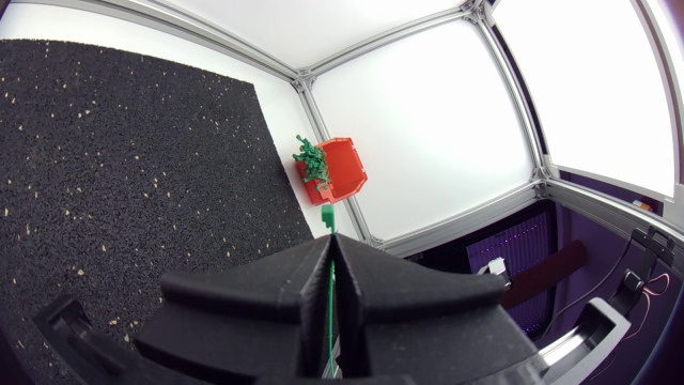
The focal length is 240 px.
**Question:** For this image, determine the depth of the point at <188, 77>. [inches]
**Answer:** 12.6 in

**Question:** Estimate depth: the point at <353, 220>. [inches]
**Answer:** 34.8 in

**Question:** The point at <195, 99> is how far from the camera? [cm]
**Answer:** 32.5 cm

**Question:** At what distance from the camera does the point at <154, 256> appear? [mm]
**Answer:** 187 mm

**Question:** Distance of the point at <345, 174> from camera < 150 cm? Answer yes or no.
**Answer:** yes

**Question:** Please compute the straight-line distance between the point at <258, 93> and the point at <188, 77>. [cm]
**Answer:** 25.2 cm

